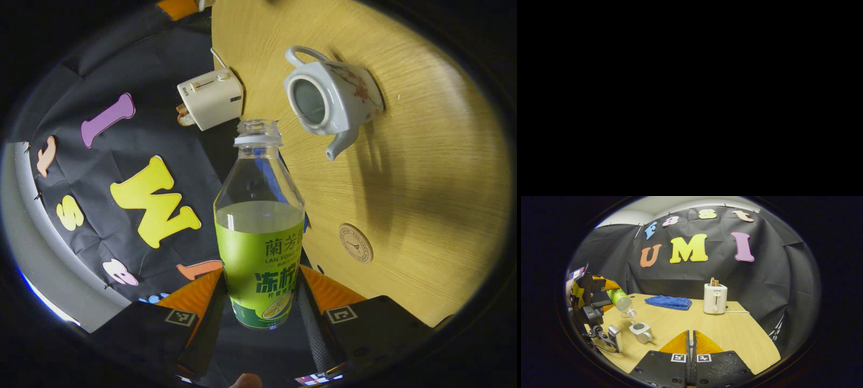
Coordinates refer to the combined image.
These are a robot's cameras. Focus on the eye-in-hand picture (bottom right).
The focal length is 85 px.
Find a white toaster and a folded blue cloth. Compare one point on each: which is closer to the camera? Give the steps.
White toaster: pixel (715, 299), depth ≈ 41.2 cm
Folded blue cloth: pixel (668, 302), depth ≈ 56.2 cm
Compare the depths: 41.2 < 56.2
Answer: white toaster
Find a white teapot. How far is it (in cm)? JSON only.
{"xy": [641, 332], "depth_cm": 18.0}
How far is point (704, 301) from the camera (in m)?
0.46
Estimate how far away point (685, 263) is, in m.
0.66
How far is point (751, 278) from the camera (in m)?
0.50
